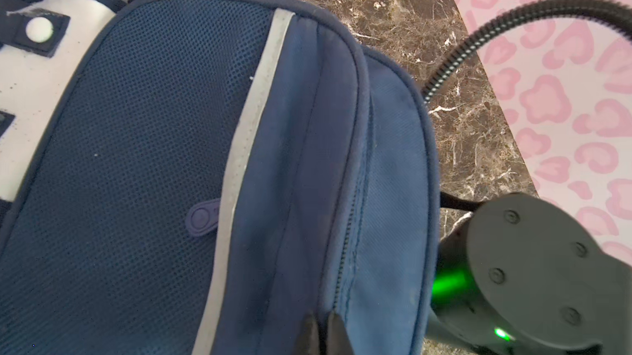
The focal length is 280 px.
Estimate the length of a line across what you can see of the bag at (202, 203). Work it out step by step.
Physical span ≈ 19.2 cm
Edges: (12, 203), (438, 205)
Span in the image = sqrt((438 - 12)^2 + (205 - 203)^2) = 426 px
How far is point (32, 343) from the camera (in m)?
0.106
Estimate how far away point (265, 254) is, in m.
0.106
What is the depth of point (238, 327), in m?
0.100
